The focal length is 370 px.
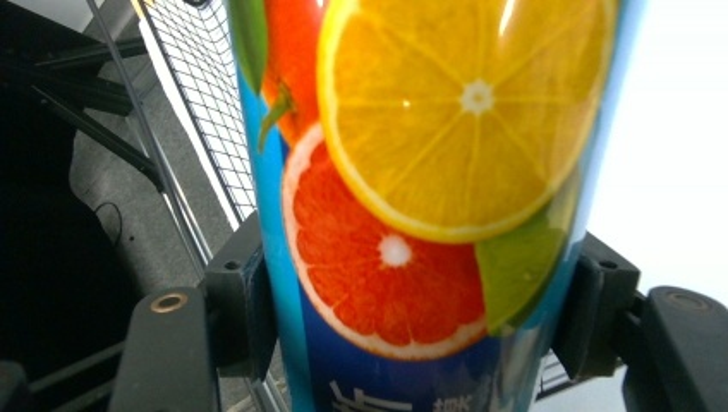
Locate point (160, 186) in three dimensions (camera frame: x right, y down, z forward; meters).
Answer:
(-0.662, -0.066, 1.206)

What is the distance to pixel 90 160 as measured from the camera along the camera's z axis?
4.450ft

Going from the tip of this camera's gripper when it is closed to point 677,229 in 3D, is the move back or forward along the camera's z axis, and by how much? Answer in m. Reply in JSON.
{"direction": "forward", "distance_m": 0.083}

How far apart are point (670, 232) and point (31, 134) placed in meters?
1.474

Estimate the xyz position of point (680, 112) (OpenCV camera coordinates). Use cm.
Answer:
(16.7, -5.0, 19.5)

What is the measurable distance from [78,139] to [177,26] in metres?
1.427

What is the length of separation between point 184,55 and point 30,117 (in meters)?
1.185

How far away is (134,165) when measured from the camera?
46.77 inches

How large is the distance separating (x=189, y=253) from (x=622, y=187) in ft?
3.849

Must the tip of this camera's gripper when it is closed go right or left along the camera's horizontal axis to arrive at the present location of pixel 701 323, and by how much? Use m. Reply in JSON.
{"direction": "right", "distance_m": 0.044}

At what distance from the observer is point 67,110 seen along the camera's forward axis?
3.542ft

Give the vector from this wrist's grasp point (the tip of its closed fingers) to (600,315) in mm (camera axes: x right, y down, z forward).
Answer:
(35, 13, -44)

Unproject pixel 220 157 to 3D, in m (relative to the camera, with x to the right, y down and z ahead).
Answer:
(-0.090, -0.031, 0.234)

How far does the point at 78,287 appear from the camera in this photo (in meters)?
1.062

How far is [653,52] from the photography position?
0.654 ft

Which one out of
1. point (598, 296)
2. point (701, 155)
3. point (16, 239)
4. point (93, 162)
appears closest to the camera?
point (598, 296)

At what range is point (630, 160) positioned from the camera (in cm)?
20.7

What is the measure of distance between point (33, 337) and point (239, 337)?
1.208m

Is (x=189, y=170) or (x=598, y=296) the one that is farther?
(x=189, y=170)

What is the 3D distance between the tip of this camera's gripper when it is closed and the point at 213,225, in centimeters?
109.4

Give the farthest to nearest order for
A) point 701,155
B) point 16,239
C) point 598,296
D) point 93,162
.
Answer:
1. point 93,162
2. point 16,239
3. point 701,155
4. point 598,296

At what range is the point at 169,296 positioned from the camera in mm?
68

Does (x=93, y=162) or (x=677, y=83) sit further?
(x=93, y=162)

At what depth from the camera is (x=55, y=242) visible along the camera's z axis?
1.063 meters

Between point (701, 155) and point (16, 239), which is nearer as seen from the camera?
point (701, 155)

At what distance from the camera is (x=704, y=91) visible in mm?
191

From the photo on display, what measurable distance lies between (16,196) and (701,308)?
4.607 ft
